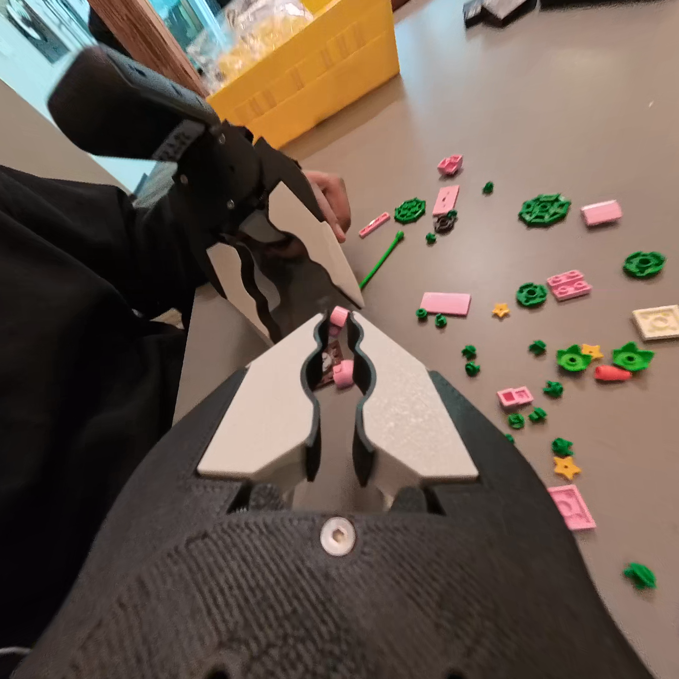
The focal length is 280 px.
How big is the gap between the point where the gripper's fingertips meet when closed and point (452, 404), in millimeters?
85

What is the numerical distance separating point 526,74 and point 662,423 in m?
0.342

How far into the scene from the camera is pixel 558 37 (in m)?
0.288

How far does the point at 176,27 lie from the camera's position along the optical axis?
3.939 meters

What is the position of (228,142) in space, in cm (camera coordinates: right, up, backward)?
(-7.6, 13.5, -19.5)

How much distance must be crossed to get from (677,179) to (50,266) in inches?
18.73

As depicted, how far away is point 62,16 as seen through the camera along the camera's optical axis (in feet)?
10.914

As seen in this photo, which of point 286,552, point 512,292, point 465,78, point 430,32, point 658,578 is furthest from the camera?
point 430,32

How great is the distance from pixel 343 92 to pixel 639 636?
1.871ft

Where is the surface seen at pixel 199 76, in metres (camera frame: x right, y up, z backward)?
(-0.743, 1.403, -1.518)

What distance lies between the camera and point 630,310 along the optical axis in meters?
0.153

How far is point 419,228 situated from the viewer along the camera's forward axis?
0.248 metres

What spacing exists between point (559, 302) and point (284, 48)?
0.444 metres

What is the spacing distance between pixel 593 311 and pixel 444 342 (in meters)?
0.081

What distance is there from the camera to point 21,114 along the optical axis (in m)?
2.593

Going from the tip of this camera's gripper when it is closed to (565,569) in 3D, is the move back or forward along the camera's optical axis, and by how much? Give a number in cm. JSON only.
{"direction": "back", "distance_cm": 10.3}

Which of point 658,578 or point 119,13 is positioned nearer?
point 658,578

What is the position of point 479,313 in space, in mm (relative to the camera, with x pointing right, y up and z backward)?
(93, 17, -189)

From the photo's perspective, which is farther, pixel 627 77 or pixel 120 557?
pixel 627 77

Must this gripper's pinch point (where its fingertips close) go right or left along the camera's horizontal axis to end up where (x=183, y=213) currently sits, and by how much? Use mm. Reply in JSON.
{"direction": "left", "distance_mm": 118}

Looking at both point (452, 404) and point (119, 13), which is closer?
point (452, 404)

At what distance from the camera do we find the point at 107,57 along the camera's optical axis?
0.119 meters

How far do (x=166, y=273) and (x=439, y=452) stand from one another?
401 millimetres

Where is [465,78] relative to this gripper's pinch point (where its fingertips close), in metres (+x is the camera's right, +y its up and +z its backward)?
(0.145, 0.286, -0.175)

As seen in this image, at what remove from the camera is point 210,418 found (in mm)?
77

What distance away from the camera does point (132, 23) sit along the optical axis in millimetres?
1258

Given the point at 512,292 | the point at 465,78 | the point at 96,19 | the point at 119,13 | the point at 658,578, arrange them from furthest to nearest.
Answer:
the point at 96,19 > the point at 119,13 > the point at 465,78 > the point at 512,292 > the point at 658,578
